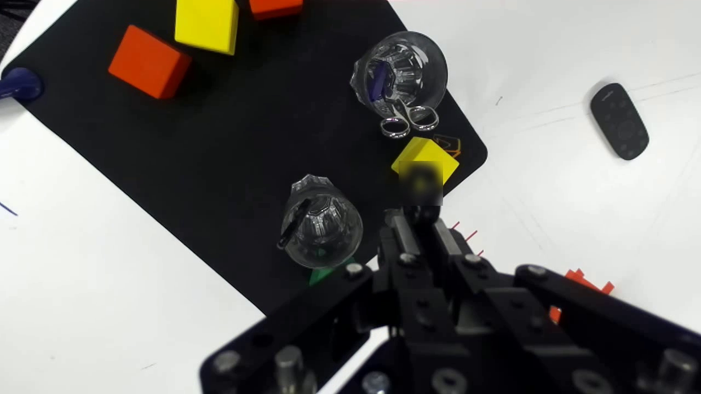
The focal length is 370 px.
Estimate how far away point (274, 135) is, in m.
0.444
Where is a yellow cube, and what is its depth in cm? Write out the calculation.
Pixel: (205, 17)
Endpoints: (175, 24), (236, 27)
Size in the image = √((236 − 175)² + (27 − 24)²) = 61 px
Real size ≈ 5.5 cm
Distance = focal length × real size / size in the image = 370 × 5.5 / 61 = 33.4 cm
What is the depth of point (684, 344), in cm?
8.9
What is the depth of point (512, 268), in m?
0.559
